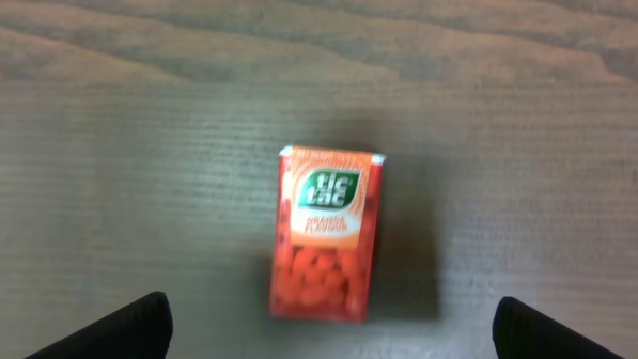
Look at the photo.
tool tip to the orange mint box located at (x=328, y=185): 4 cm.
